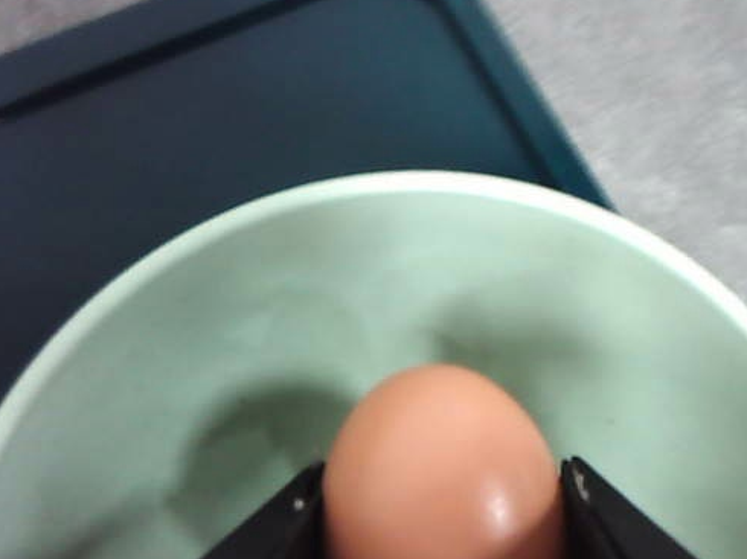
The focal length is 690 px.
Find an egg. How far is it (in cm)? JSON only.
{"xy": [447, 539], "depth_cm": 9.8}
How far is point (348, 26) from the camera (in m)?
0.18
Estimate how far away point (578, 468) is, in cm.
12.2
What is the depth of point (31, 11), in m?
0.17
